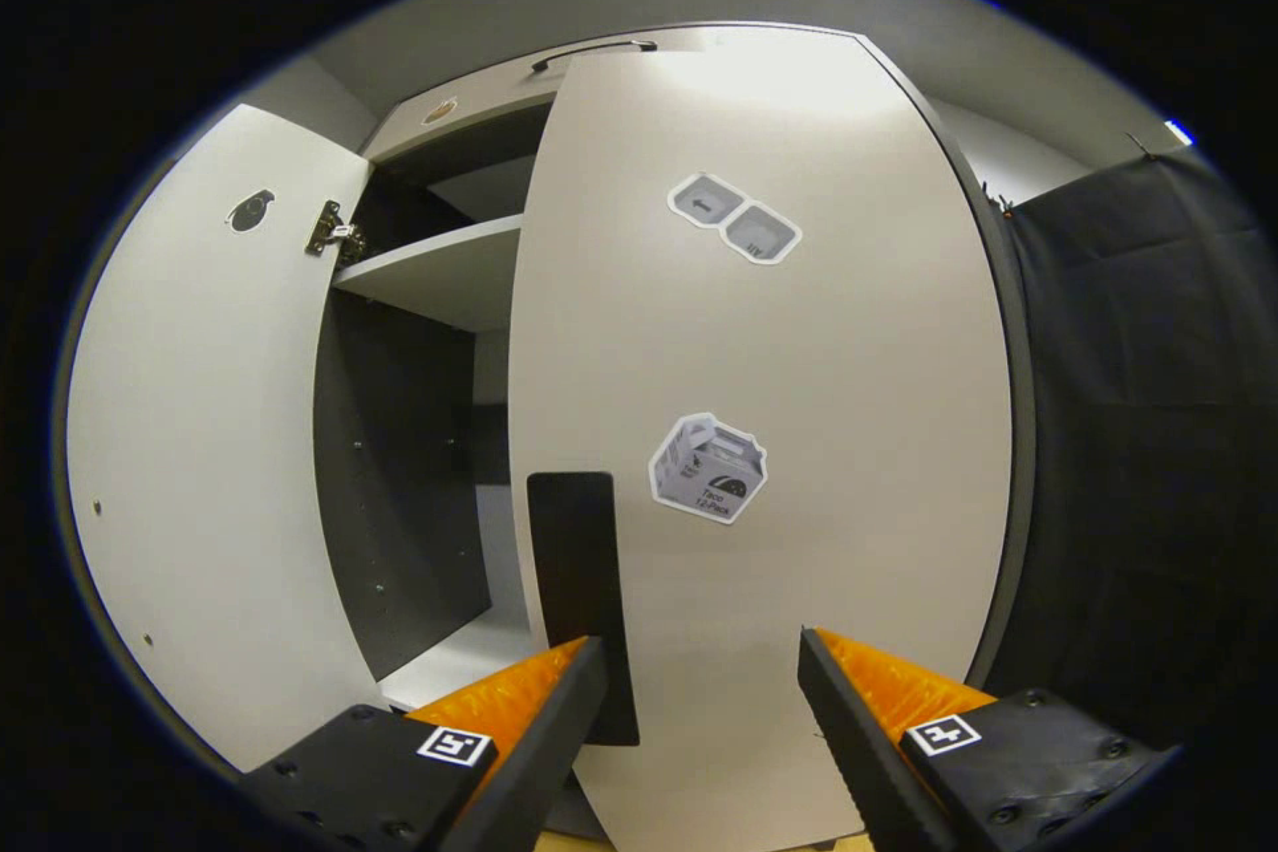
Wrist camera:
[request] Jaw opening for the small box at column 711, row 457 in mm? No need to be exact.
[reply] 44 mm.
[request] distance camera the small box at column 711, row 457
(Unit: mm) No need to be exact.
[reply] 170 mm.
